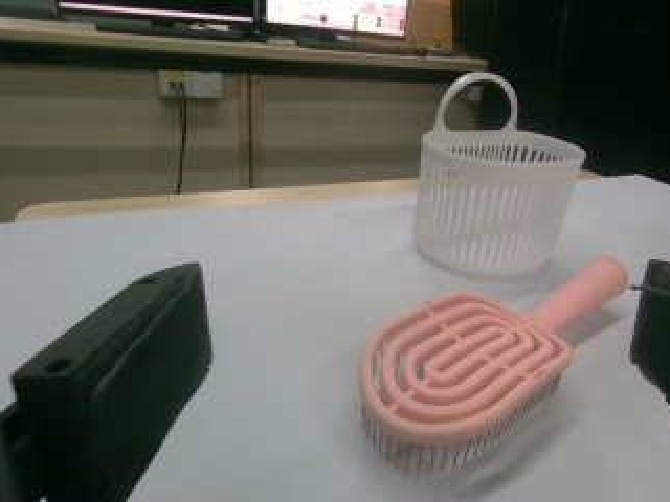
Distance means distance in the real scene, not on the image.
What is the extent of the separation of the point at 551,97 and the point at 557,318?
1486mm

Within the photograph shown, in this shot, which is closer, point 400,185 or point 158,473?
point 158,473

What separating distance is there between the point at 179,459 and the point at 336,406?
0.241 feet

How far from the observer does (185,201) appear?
0.51m

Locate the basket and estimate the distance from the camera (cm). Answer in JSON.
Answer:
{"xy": [497, 197], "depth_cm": 31.1}

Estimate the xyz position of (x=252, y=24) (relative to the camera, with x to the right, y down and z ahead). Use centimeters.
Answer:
(-29.6, -82.5, 167.5)

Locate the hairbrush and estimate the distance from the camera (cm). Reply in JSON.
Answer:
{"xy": [465, 362], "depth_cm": 20.7}

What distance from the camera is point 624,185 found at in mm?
599

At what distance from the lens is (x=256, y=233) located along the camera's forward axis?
0.39m

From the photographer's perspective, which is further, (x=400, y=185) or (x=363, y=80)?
(x=363, y=80)

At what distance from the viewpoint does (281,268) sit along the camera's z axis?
343mm

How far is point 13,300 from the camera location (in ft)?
0.96

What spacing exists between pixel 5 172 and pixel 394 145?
48.93 inches

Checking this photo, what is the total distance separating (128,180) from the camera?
1.43 m

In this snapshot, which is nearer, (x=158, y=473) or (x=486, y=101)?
(x=158, y=473)

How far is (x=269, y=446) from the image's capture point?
0.20 metres

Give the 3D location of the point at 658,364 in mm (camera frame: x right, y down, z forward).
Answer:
(61, 21, 79)

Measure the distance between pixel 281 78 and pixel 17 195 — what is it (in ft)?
2.71

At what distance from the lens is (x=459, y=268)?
348 mm
